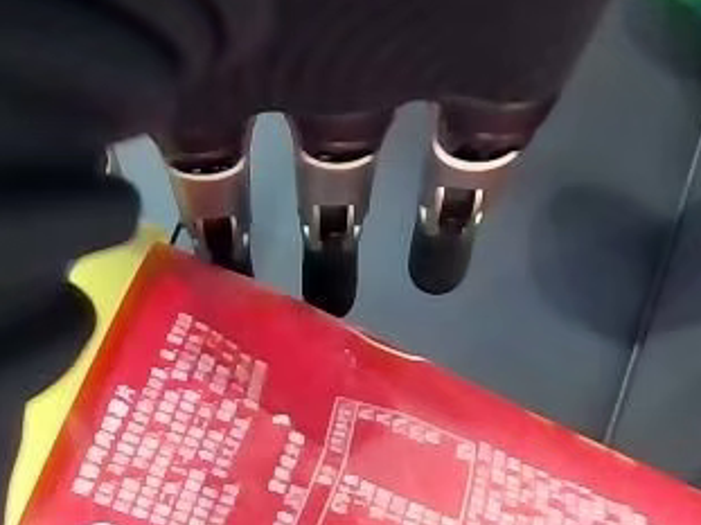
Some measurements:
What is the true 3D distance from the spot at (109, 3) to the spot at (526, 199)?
25 cm
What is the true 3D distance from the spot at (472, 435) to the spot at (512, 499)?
1 cm
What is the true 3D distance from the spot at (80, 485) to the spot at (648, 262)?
26 cm
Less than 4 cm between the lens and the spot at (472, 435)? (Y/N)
N
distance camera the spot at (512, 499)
9 cm
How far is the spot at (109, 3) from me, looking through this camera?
5 cm
